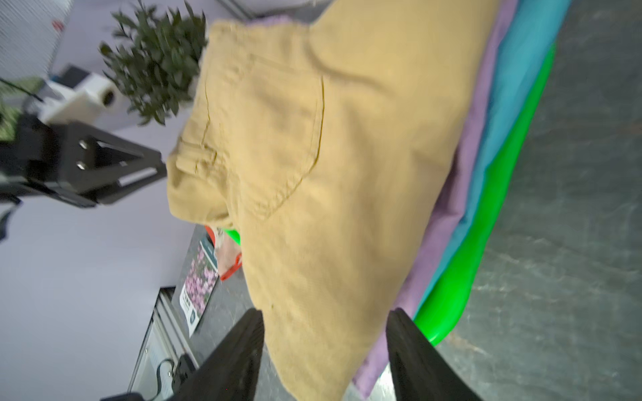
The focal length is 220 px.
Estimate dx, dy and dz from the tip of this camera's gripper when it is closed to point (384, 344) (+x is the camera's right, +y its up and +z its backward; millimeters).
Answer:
(36, -28, -34)

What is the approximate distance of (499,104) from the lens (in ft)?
0.405

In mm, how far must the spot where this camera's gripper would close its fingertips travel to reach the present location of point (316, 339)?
46

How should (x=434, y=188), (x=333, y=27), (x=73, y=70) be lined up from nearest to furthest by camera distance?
(x=434, y=188) → (x=333, y=27) → (x=73, y=70)

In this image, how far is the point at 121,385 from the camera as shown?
596 millimetres

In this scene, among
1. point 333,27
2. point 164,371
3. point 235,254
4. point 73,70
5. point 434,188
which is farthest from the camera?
point 164,371

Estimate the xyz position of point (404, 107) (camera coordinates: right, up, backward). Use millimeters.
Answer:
(48, 47, -127)

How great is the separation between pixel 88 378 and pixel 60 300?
0.224 meters

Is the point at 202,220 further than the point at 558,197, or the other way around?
the point at 202,220

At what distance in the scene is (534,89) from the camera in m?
0.127

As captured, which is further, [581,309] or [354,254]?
[581,309]

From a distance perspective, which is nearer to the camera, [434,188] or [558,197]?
[434,188]

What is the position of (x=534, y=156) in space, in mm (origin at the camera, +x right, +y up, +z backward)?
(191, 34, -200)

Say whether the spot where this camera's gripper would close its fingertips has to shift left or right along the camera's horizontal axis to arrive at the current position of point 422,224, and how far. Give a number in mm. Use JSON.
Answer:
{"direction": "right", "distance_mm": 55}

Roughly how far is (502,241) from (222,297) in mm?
443

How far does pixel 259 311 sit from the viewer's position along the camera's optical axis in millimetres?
92

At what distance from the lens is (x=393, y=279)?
0.127 m

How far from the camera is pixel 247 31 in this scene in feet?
0.745

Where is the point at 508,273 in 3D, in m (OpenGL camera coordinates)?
(0.163, -0.062, -0.195)

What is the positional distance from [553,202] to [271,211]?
232 millimetres

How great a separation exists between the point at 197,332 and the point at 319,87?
0.514 meters

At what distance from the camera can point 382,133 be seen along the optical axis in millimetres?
134

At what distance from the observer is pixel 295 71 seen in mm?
180

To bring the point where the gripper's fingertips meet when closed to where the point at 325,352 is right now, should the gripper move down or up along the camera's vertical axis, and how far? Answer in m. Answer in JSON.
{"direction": "down", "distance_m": 0.032}

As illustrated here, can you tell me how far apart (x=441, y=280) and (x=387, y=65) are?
0.125 metres

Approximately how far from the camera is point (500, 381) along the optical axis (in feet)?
0.604
